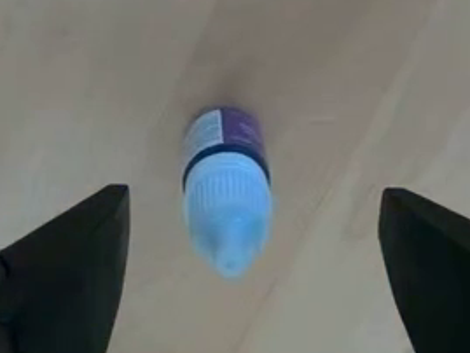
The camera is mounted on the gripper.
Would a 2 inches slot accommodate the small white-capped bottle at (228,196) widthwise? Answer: yes
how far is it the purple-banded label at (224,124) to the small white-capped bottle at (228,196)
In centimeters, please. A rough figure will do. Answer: 2
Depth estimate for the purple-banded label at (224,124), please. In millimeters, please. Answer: 128
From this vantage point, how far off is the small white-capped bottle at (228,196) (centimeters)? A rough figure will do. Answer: 11
